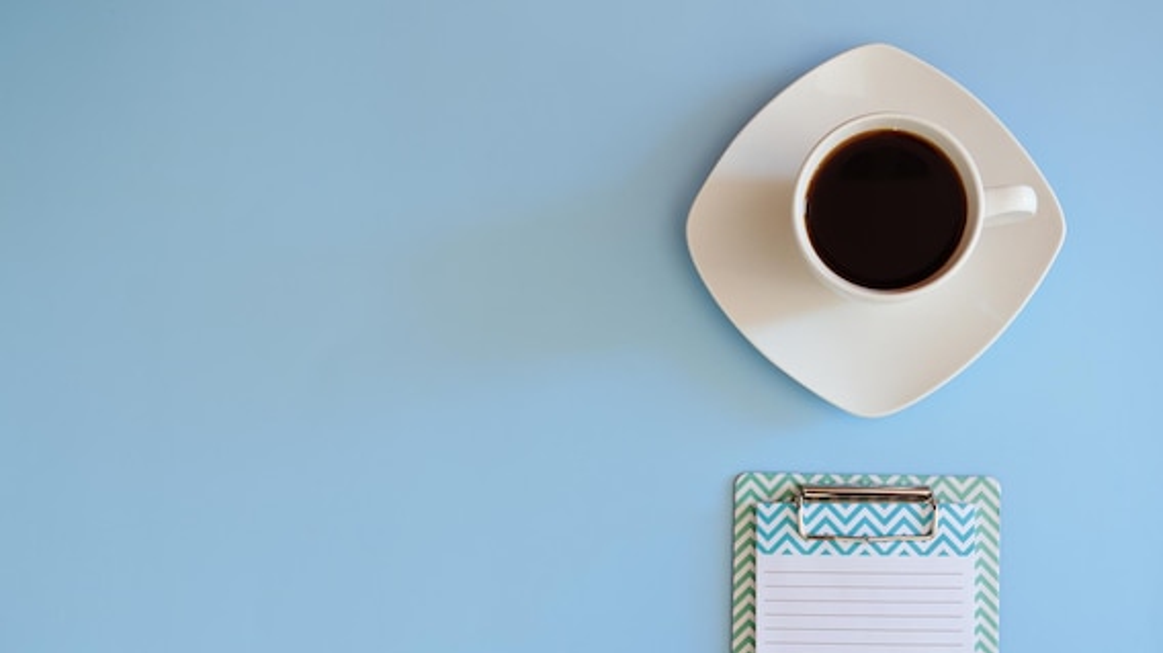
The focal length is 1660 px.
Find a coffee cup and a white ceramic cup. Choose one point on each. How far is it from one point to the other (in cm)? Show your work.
Coffee cup: pixel (895, 207), depth ≈ 74.6 cm
White ceramic cup: pixel (973, 199), depth ≈ 73.5 cm
Offset in the image plane ≈ 3.3 cm
Depth offset = 74.6 − 73.5 = 1.1 cm
Distance = √(offset in the image plane² + depth offset²) = √(3.3² + 1.1²) = 3.5 cm
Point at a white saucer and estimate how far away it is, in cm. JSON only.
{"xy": [822, 316], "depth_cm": 78.0}
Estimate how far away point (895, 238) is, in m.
0.75
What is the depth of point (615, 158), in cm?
80.5
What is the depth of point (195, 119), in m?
0.82
